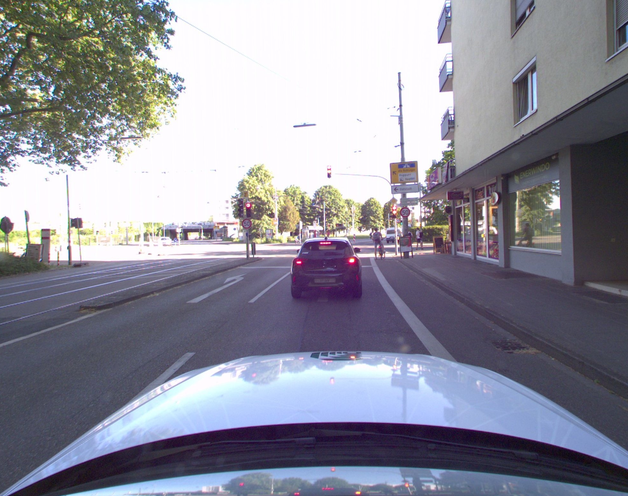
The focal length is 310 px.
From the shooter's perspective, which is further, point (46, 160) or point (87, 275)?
point (46, 160)

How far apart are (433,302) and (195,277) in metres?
7.84

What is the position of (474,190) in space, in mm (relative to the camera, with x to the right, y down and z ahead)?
(7076, -2507, 13118)

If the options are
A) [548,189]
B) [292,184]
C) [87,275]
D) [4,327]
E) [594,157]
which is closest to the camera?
[4,327]

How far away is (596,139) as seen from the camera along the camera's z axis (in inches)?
245

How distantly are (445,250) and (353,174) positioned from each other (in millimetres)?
7635

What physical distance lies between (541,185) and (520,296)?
4.92 metres

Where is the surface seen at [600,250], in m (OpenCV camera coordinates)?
(6.46, 0.05, 6.61)

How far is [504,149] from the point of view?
6.76 metres

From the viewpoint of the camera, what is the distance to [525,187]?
29.3 ft

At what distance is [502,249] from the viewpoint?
1030 centimetres

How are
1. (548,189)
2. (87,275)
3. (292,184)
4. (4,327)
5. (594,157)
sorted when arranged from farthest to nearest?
1. (292,184)
2. (87,275)
3. (548,189)
4. (594,157)
5. (4,327)

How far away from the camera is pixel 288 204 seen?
6458 cm

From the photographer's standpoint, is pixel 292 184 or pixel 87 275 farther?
pixel 292 184

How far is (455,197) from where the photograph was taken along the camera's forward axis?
43.7 ft

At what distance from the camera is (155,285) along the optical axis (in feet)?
29.6

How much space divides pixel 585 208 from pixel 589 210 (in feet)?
0.29

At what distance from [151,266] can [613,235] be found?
738 inches

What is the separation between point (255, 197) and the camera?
206 ft

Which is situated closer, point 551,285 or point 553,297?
point 553,297

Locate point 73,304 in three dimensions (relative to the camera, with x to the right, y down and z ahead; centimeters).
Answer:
(-541, 124, 743)

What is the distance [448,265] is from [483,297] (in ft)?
18.1

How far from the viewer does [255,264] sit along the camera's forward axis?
1592cm
